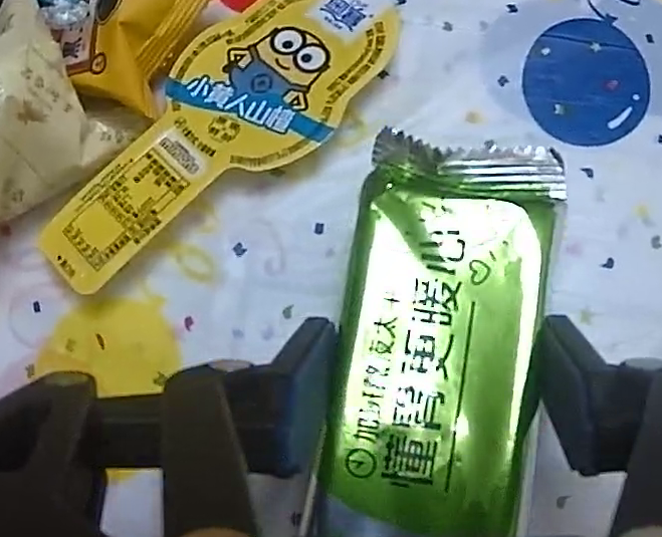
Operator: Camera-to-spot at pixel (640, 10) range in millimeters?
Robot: 215 millimetres.
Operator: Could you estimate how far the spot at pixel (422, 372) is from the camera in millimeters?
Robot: 138 millimetres.
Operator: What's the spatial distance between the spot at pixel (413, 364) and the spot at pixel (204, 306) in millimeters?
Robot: 74 millimetres.
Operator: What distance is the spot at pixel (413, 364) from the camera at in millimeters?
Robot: 139 millimetres.
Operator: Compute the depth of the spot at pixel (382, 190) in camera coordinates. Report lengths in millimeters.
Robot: 152 millimetres.
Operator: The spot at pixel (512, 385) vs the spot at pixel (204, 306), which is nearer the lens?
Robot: The spot at pixel (512, 385).
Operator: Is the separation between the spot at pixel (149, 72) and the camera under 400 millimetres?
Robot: Yes.
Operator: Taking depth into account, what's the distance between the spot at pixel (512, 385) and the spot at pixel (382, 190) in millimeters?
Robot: 47 millimetres.
